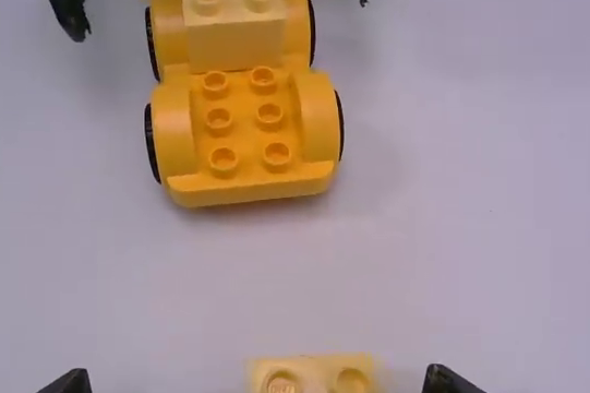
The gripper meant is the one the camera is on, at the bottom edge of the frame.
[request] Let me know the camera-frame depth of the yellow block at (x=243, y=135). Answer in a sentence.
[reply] The yellow block at (x=243, y=135) appears at a camera distance of 13.4 centimeters.
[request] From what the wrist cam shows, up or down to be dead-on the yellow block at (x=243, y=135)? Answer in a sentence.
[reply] In the camera picture, the jaws need to travel toward the yellow block at (x=243, y=135) by going up.
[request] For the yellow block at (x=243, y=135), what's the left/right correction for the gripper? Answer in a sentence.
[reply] Compared with the fingertips, the yellow block at (x=243, y=135) sits off to the side by 0.5 centimeters left.
